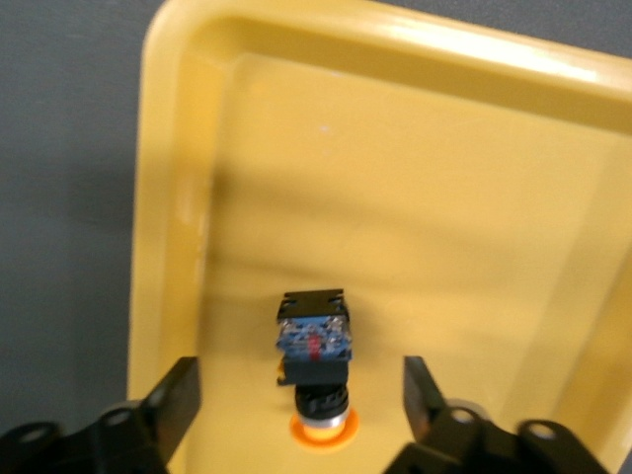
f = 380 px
the yellow button at [313, 371] z distance from camera - 19 cm
Distance (the yellow button at [313, 371], the spot at pixel [471, 246]) - 10 cm
measured depth of the spot at pixel [471, 246] - 20 cm
camera depth of the spot at pixel [178, 155] - 16 cm
estimated depth of the spot at pixel [307, 321] - 18 cm
sensor-to-spot at pixel [525, 276] distance - 20 cm
closer to viewer the spot at pixel [528, 455] vs the spot at pixel [265, 24] - the spot at pixel [528, 455]
